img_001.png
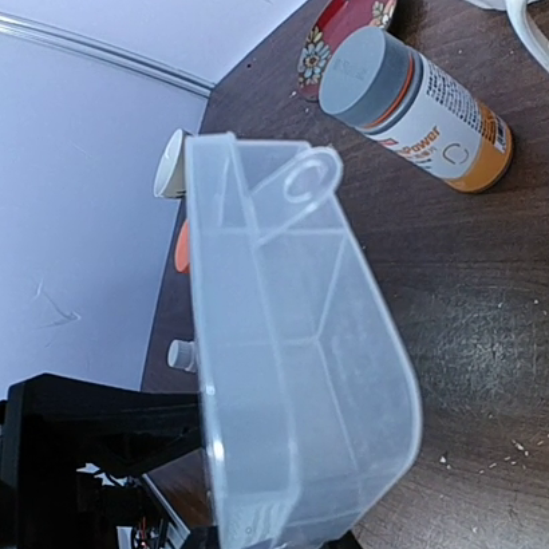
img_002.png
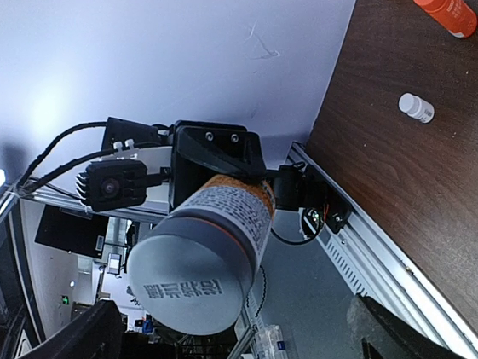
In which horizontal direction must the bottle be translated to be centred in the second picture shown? left
